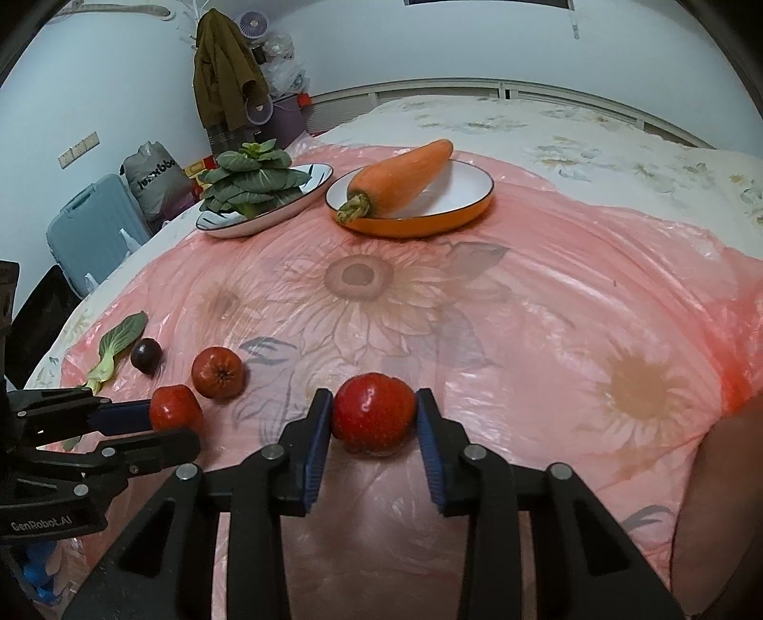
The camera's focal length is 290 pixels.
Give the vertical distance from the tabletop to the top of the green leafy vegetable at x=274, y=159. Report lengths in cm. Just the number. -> 6.0
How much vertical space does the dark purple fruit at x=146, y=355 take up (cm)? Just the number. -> 1.8
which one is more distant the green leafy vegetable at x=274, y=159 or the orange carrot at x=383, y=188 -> green leafy vegetable
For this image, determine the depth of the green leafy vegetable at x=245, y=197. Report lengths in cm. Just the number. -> 26.5
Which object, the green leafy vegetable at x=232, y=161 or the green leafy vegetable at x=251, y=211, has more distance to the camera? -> green leafy vegetable at x=251, y=211
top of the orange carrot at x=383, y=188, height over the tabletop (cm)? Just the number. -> 3.9
